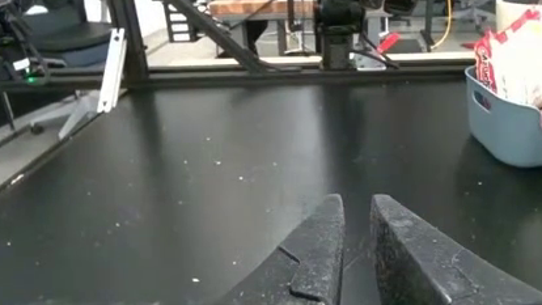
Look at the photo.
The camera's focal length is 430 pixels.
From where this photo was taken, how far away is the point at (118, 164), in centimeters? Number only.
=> 52.3
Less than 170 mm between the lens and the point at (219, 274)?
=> Nope.
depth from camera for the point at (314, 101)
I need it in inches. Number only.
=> 25.4
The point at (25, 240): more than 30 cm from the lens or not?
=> Yep.
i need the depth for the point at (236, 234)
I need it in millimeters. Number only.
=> 377
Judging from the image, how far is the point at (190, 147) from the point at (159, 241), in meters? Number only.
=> 0.187
